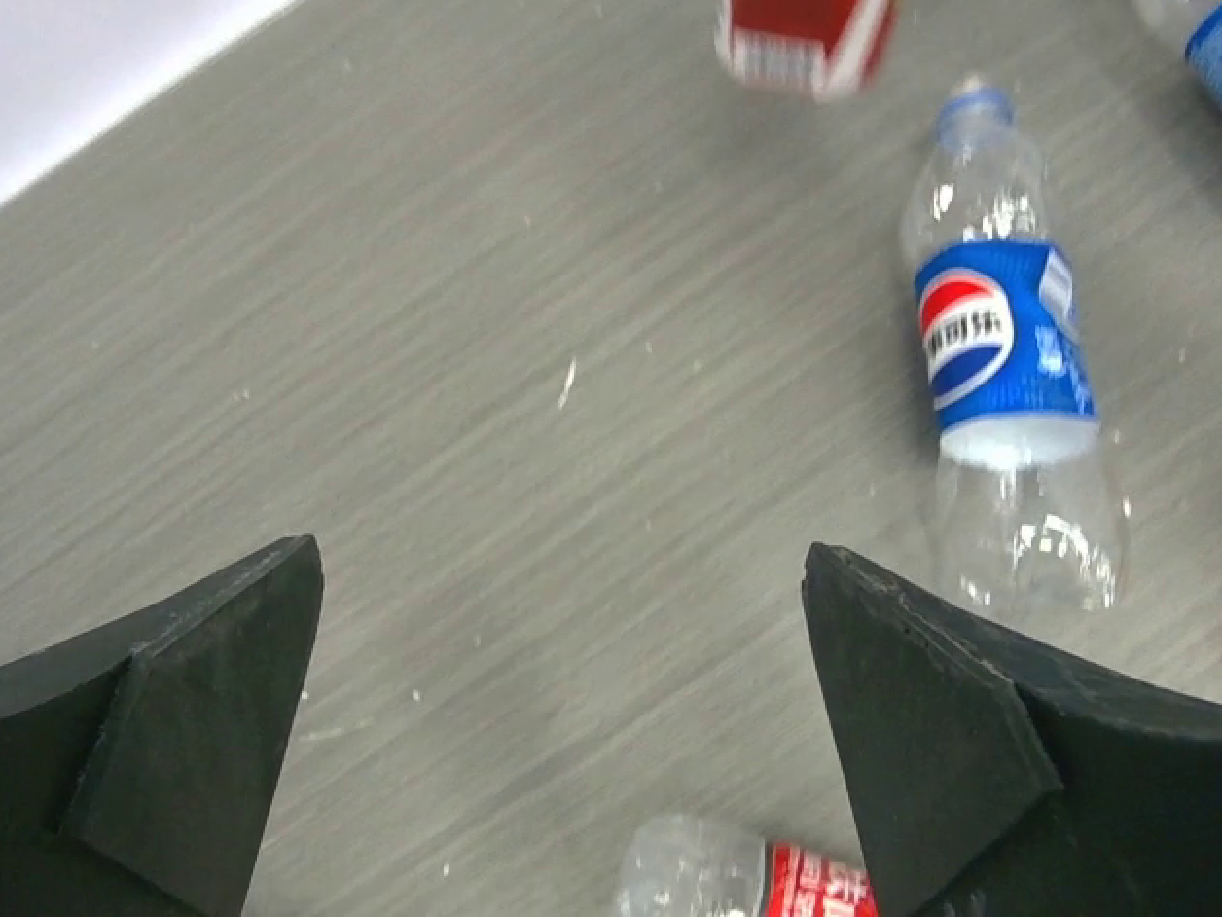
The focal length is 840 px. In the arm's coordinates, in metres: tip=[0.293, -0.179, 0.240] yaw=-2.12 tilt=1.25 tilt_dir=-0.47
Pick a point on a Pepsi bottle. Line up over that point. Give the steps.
Pepsi bottle: pixel (1030, 503)
Going straight down, the gripper lands at: (687, 680)
Error right in the image ≈ 0.127 m
Error up in the image ≈ 0.051 m
Image right, in the arm's axes = (cos(yaw), sin(yaw)) = (cos(-2.12), sin(-2.12)) = (-0.522, -0.853)
Image up, in the arm's axes = (-sin(yaw), cos(yaw)) = (0.853, -0.522)
Move = error right × image right + error up × image up = 0.127 × (-0.522, -0.853) + 0.051 × (0.853, -0.522) = (-0.023, -0.135) m
New position = tip + move = (0.293, -0.179) + (-0.023, -0.135) = (0.270, -0.314) m
Length of the move = √((-0.023)² + (-0.135)²) = 0.137 m
Lined up already (within 0.02 m)? 0.137 ≥ 0.02, so no
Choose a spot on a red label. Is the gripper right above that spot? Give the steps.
Red label: pixel (806, 873)
Going straight down, the gripper lands at: (687, 680)
Error right in the image ≈ 0.041 m
Error up in the image ≈ -0.069 m
Image right, in the arm's axes = (cos(yaw), sin(yaw)) = (cos(-2.12), sin(-2.12)) = (-0.522, -0.853)
Image up, in the arm's axes = (-sin(yaw), cos(yaw)) = (0.853, -0.522)
Move = error right × image right + error up × image up = 0.041 × (-0.522, -0.853) + (-0.069) × (0.853, -0.522) = (-0.080, 0.001) m
New position = tip + move = (0.293, -0.179) + (-0.080, 0.001) = (0.213, -0.178) m
Length of the move = √((-0.080)² + 0.001²) = 0.080 m
Lined up (within 0.02 m)? 0.080 ≥ 0.02, so no
